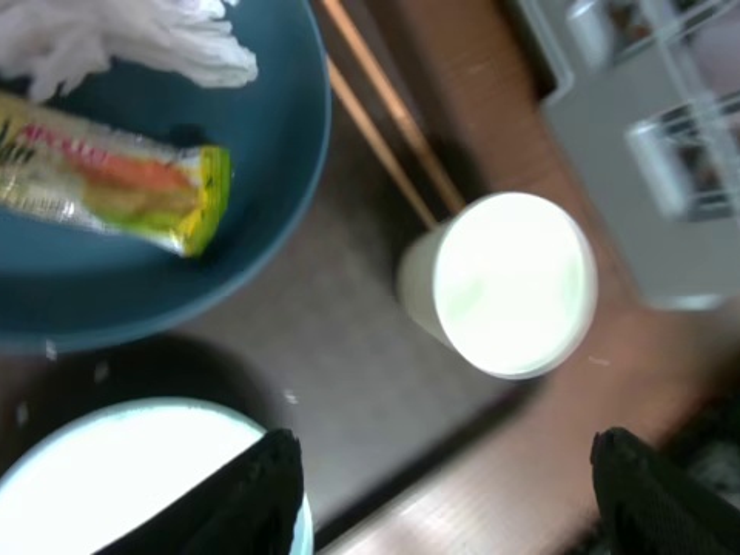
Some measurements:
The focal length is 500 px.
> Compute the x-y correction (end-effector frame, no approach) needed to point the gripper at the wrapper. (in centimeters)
left: 15.6, then up: 2.0
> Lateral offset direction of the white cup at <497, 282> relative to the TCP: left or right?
right
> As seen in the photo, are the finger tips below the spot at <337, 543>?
No.
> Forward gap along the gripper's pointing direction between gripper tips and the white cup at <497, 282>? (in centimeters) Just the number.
11.7
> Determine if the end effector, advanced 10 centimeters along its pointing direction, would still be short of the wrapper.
Yes.
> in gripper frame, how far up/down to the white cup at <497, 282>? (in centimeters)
down: 2.2
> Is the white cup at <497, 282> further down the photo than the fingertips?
No.
